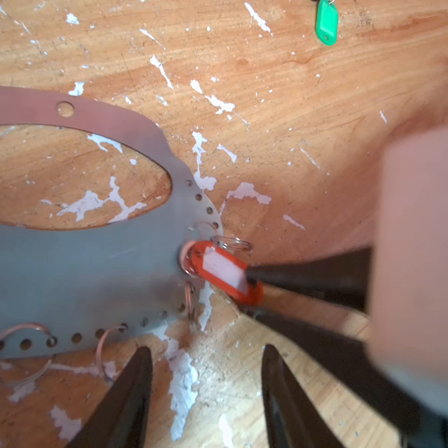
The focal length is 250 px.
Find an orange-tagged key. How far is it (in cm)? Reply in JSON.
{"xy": [220, 268], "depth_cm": 13.5}
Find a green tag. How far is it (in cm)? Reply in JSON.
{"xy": [327, 14], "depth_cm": 23.0}
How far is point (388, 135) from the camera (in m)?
0.227
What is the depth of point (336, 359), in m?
0.092
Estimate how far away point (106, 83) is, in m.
0.147
